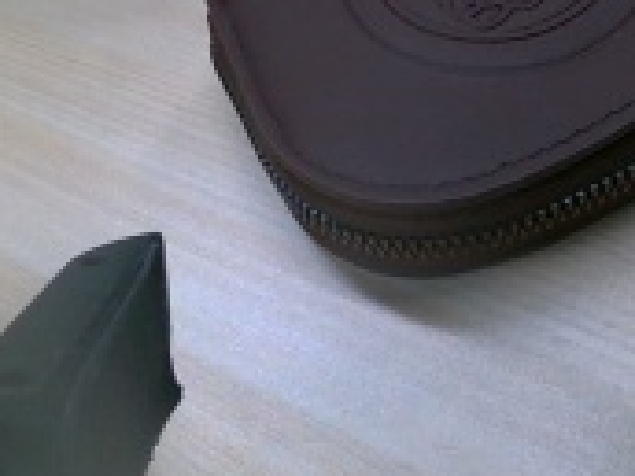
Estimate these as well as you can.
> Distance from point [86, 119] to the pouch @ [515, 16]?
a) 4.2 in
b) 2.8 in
a)
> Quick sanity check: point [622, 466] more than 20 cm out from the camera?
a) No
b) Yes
a)
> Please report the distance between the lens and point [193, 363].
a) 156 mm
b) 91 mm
a)
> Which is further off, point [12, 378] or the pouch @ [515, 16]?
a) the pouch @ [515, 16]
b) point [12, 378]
a)
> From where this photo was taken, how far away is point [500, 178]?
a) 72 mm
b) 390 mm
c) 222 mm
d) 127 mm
d)
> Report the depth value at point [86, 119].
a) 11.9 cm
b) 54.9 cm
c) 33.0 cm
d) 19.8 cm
d)
